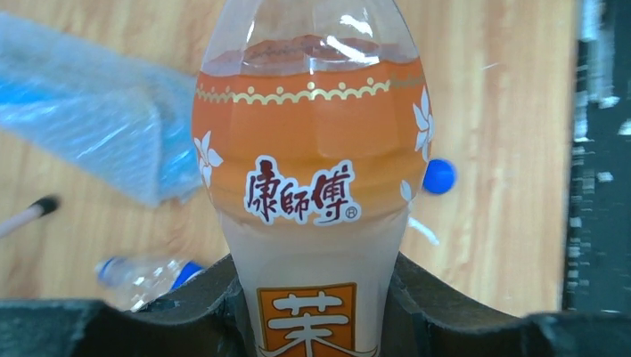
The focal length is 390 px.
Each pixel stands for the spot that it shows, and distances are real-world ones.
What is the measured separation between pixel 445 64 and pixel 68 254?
448 millimetres

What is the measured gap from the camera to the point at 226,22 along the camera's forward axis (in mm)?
77

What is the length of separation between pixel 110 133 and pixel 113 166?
38 mm

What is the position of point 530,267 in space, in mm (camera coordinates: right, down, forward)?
(175, 72, 307)

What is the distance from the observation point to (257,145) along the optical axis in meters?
0.069

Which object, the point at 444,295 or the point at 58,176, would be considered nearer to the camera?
the point at 444,295

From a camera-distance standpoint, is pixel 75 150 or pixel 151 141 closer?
pixel 75 150

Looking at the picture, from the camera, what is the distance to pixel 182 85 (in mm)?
364

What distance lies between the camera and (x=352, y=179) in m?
0.070

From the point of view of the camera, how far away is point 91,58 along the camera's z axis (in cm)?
27.8

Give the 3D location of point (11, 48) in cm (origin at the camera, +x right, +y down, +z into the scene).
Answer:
(-18.3, -7.8, 23.4)

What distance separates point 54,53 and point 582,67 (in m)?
0.399

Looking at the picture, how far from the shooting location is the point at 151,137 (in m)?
0.310

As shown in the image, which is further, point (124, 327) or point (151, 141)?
point (151, 141)

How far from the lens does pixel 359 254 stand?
0.076 metres

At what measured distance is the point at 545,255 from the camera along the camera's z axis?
0.305 meters

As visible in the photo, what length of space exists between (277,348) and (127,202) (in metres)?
0.391

